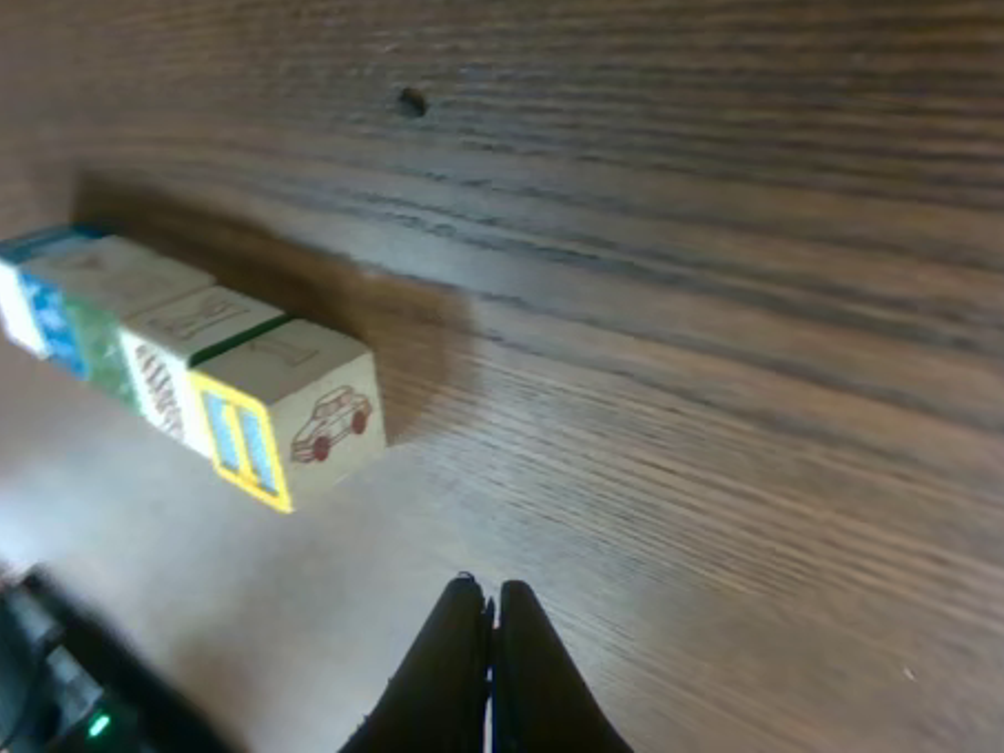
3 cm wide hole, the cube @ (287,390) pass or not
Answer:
No
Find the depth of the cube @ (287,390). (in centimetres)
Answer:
About 15.0 cm
